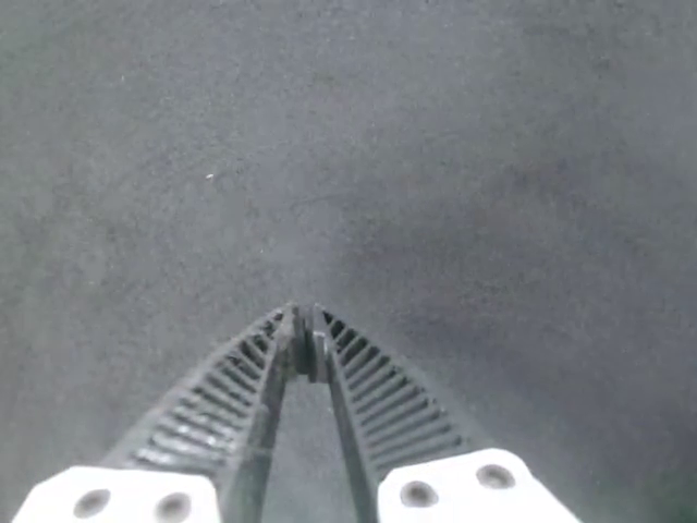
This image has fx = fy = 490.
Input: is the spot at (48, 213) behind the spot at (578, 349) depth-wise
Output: yes
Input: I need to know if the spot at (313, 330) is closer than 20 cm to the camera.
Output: yes
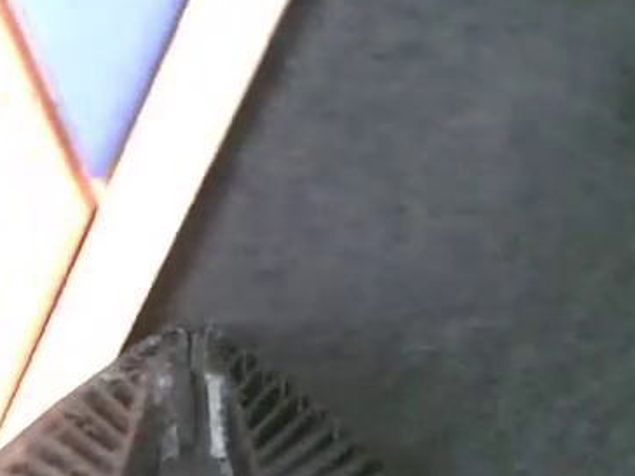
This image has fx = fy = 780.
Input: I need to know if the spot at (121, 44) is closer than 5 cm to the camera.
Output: no
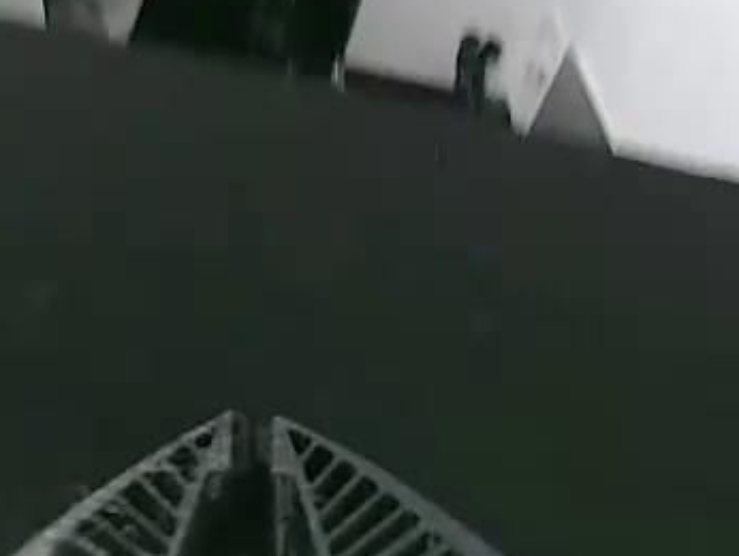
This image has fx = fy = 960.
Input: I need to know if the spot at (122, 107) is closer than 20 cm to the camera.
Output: no
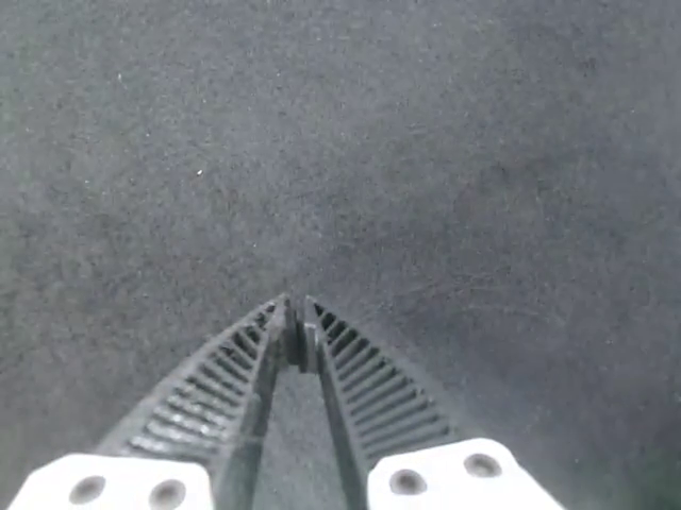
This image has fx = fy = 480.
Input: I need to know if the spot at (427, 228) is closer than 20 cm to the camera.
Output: yes
